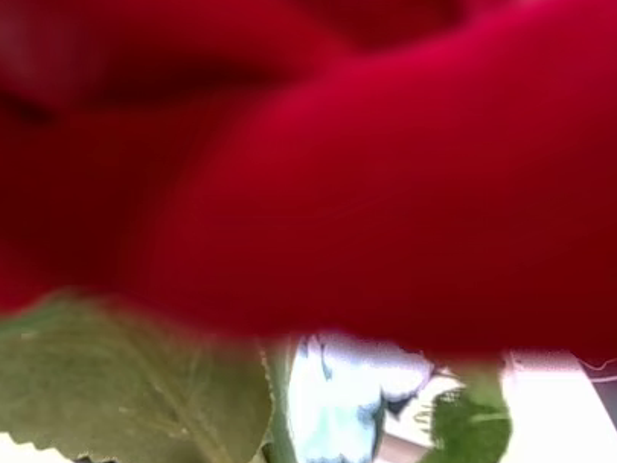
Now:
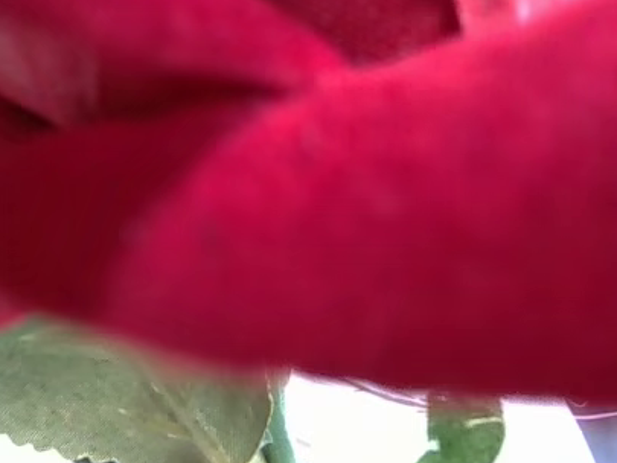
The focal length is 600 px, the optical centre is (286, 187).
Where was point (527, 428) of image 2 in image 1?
[544, 389]
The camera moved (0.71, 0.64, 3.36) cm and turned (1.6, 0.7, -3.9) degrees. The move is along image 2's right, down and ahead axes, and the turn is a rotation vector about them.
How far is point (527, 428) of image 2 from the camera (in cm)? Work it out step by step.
Match in image 1: (544, 389)
Lens distortion: small
With the camera's turn undone = (544, 389) rotated by (-1.6, -0.7, 3.9) degrees = (523, 424)
Disparity in x = 523 - 527 = -4 px, too small to triangulate
Depth ≈ 80.2 cm
